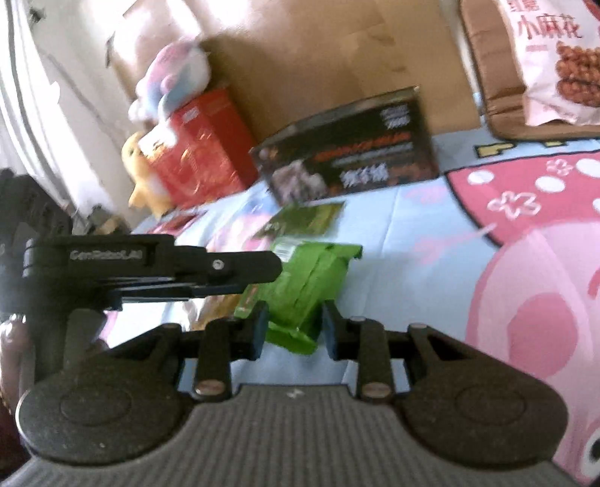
Operator: is the surface at 75,194 more distant from the lens than the plush toy at 172,78
Answer yes or no.
Robot: Yes.
Operator: Depth-wise, the surface at 154,82 or the surface at 229,191: which comes first?
Robot: The surface at 154,82.
Operator: How far into the scene is the red box at 202,146, counting from the camera?
Robot: 46.3 cm.
Operator: With the surface at 453,289 as zero, what's the depth of the surface at 477,163?
Robot: 9.4 cm.
Operator: the surface at 355,8 vs the surface at 449,306, which is further away
Robot: The surface at 355,8.
Operator: how far is it the surface at 449,306 to the surface at 154,82
Robot: 51.6 cm.
